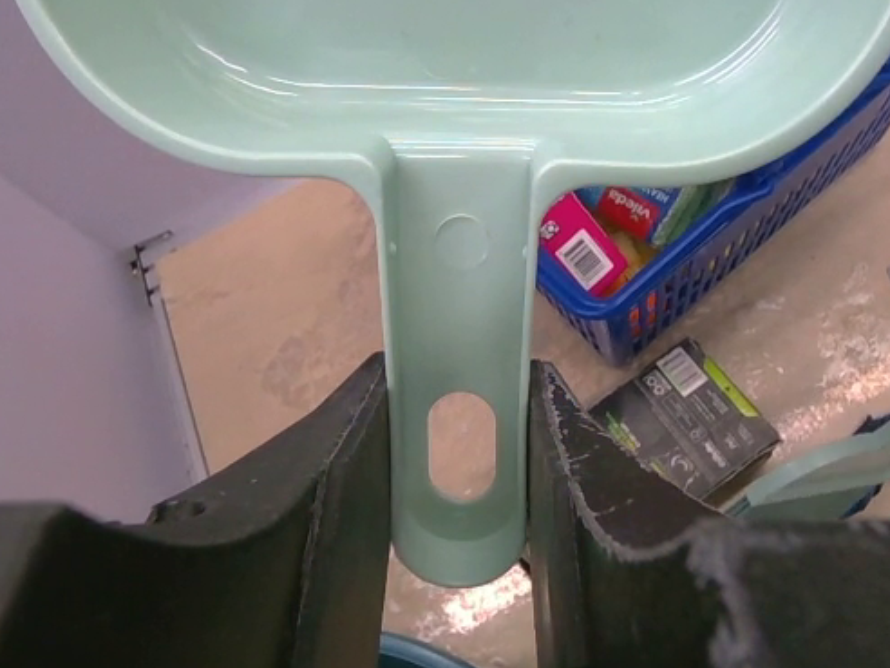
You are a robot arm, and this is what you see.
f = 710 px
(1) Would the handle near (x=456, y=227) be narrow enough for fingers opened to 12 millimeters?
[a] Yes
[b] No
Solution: b
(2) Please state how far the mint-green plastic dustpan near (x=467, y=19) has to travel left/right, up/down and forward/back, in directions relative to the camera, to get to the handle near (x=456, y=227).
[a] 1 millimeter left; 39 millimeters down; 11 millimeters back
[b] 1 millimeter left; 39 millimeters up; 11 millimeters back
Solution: a
